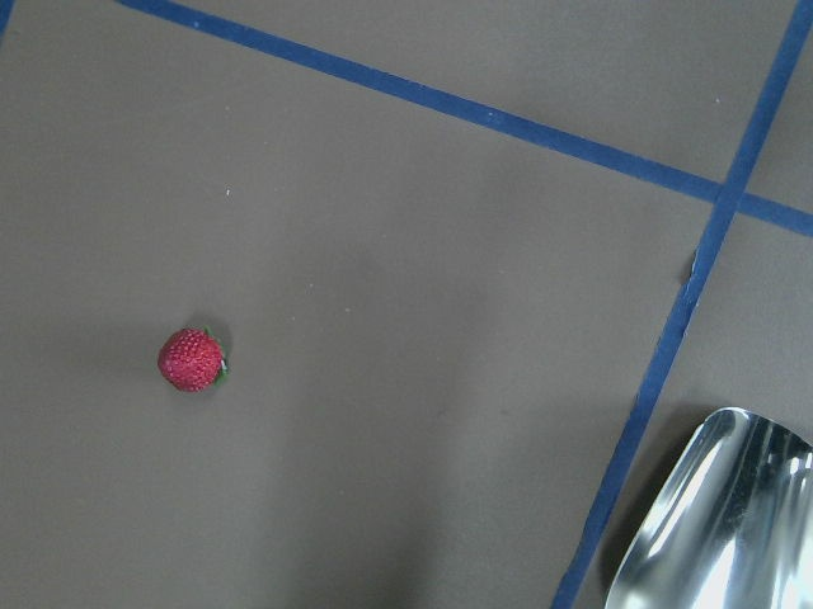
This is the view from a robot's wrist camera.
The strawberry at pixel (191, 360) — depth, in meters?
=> Seen from the camera, the strawberry at pixel (191, 360) lies at a depth of 0.294 meters.
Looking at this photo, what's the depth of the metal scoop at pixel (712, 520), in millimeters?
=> The metal scoop at pixel (712, 520) appears at a camera distance of 277 millimeters.
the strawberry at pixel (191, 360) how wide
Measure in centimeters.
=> The span of the strawberry at pixel (191, 360) from edge to edge is 3.1 centimeters.
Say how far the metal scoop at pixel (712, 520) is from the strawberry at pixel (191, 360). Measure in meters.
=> From the metal scoop at pixel (712, 520) to the strawberry at pixel (191, 360) it is 0.263 meters.
